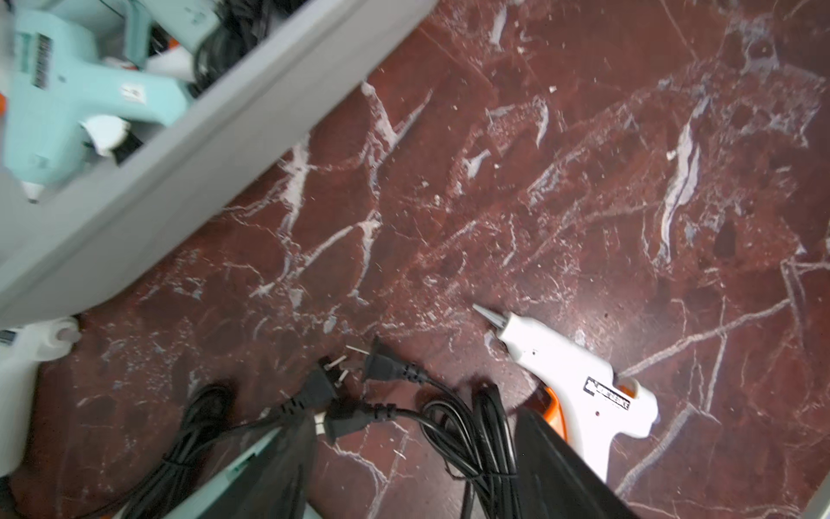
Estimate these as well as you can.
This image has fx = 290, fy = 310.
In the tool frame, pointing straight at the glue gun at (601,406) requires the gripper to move down.
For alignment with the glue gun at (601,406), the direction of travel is right.
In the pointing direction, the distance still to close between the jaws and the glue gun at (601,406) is 58 millimeters.
